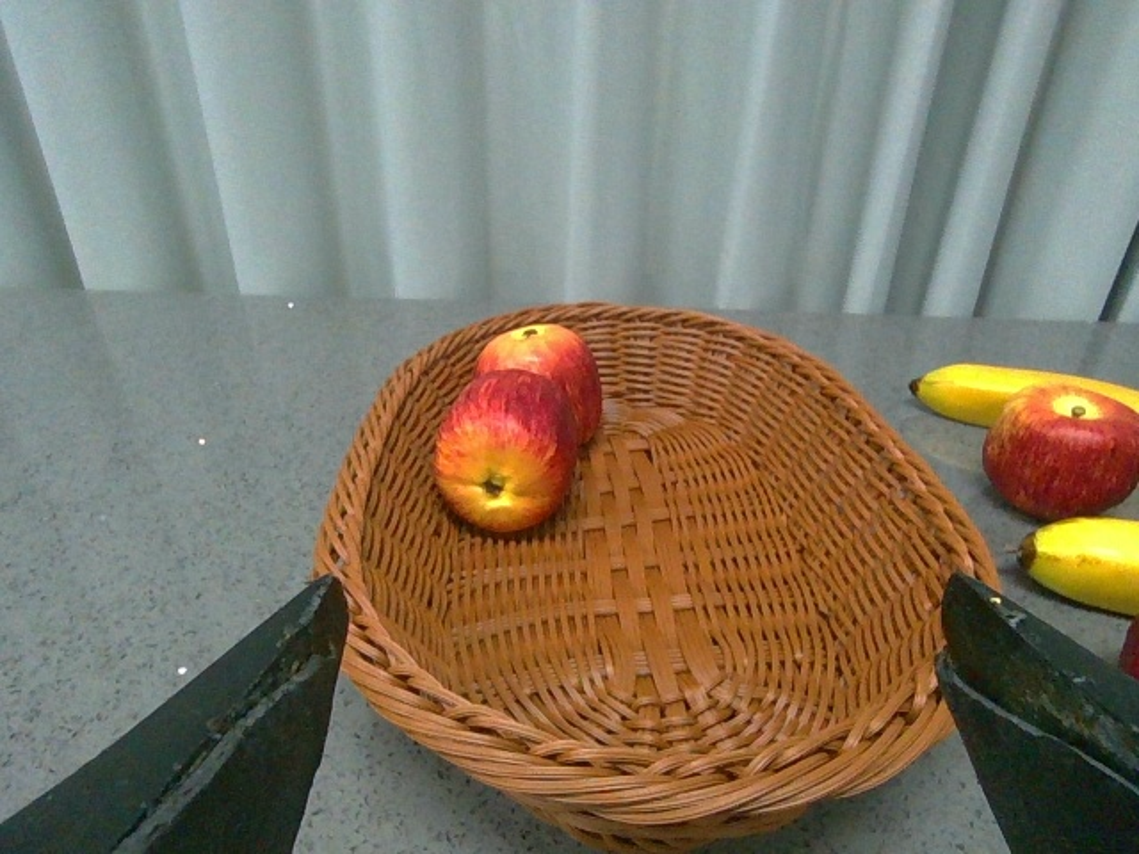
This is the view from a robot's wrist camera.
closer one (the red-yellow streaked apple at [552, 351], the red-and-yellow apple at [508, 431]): the red-and-yellow apple
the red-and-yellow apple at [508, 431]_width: 6.4 centimeters
